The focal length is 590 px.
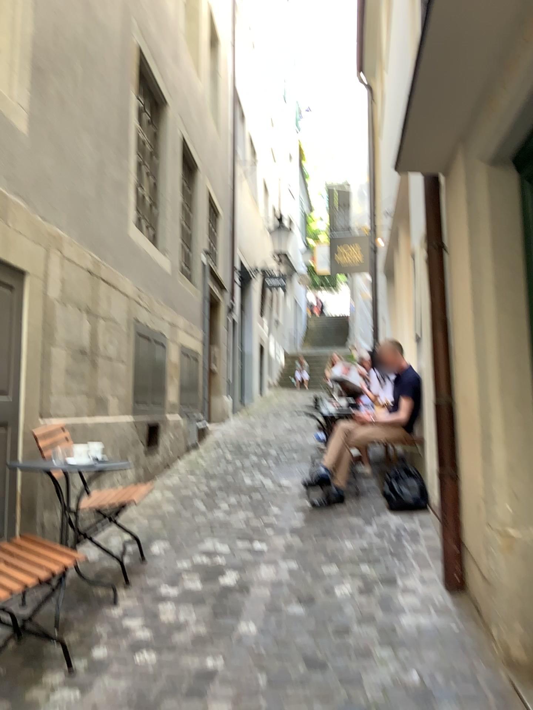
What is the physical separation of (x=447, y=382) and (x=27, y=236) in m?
2.48

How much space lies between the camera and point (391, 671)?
7.87 ft

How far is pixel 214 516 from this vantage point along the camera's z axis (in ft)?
15.5

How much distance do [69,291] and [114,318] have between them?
0.87m

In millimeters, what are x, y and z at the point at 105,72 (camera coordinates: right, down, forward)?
(-1246, -2160, 4547)

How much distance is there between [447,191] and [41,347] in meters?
2.47

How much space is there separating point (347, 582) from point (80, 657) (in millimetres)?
1476

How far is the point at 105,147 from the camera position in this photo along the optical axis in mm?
4617

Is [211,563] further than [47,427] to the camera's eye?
Yes

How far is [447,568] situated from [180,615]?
1409mm

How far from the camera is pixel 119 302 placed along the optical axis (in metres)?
4.94

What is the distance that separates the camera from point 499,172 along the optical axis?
2527 millimetres

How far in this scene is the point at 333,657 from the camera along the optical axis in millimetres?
2523

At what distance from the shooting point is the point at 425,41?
6.91 ft

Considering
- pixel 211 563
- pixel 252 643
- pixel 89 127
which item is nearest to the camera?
pixel 252 643

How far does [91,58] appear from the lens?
14.0 feet

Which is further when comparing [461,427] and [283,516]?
[283,516]

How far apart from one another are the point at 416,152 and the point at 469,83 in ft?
2.03

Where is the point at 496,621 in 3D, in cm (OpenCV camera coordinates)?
(98, 114, 252)

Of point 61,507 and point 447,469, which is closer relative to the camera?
point 61,507

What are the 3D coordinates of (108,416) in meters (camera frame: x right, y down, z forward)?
(-1.26, 0.50, 4.67)

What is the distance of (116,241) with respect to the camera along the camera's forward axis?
4.88m

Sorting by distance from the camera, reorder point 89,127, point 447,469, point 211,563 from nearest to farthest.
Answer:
point 447,469, point 211,563, point 89,127
